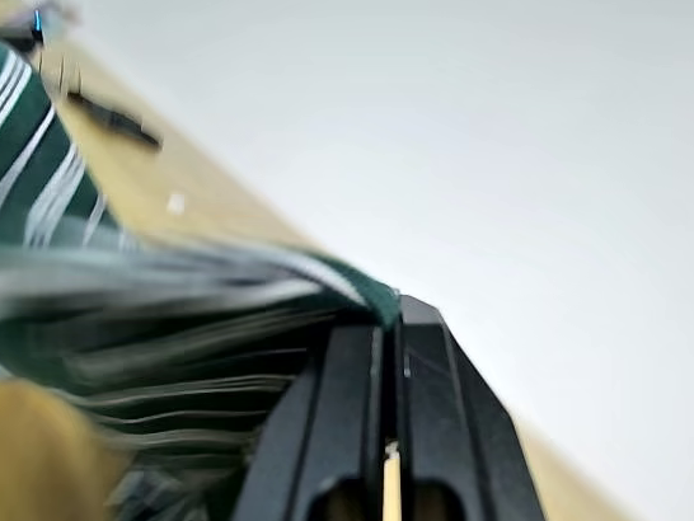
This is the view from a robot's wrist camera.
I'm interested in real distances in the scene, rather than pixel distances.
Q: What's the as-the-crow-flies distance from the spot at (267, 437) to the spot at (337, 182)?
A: 699 millimetres
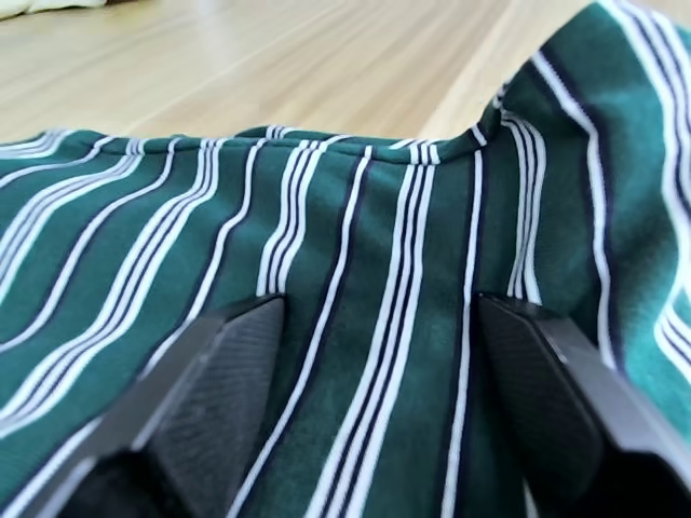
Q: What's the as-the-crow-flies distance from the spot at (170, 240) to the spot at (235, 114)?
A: 114 millimetres
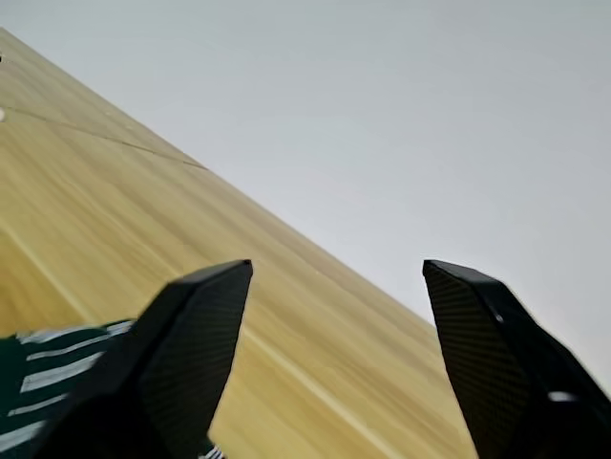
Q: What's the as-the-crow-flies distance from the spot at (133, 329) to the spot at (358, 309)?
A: 463 millimetres
